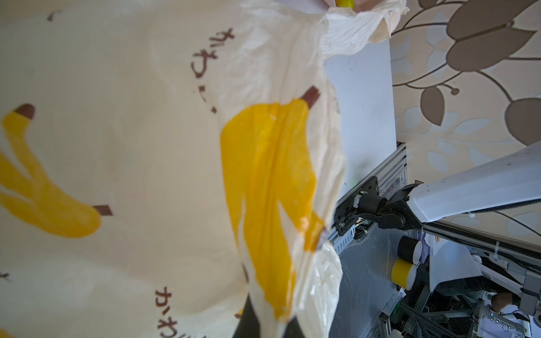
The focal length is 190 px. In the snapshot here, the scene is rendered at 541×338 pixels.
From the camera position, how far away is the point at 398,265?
0.69 m

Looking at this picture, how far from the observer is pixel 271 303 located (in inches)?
2.75

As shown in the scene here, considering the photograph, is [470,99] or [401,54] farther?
[401,54]

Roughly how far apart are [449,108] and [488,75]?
0.10m

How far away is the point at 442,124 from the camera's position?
0.56 m

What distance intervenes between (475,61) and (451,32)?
91 mm

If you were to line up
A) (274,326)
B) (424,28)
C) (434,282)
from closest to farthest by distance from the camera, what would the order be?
(274,326) < (424,28) < (434,282)

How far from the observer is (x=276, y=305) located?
67 millimetres

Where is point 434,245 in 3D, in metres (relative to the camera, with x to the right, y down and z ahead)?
(0.744, 0.324, 0.850)

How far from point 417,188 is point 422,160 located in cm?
37.0

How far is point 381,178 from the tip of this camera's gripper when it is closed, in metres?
0.59

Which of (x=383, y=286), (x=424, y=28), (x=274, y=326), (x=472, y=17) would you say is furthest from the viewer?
(x=383, y=286)

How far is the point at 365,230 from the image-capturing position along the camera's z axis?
0.55 m

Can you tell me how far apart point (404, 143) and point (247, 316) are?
770 millimetres

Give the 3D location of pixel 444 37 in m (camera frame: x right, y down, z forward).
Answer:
(0.455, -0.321, 0.490)

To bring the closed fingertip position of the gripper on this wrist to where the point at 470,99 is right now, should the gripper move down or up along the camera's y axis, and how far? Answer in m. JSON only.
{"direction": "up", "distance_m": 0.223}

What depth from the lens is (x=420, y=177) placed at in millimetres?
664

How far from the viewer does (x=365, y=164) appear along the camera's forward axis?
0.52 meters

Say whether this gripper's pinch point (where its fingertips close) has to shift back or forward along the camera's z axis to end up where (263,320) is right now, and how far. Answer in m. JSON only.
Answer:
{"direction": "back", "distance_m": 0.030}

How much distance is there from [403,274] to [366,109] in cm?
57.3

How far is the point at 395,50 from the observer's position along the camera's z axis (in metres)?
0.58

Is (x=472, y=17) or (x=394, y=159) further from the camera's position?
(x=394, y=159)

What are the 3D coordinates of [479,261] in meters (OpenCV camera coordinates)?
(0.996, 0.415, 0.895)

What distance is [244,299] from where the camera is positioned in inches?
5.82

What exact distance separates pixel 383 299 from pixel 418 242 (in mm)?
230

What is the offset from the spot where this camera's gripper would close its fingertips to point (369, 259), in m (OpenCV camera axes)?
(0.309, 0.214, 0.491)

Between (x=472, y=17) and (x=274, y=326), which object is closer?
(x=274, y=326)
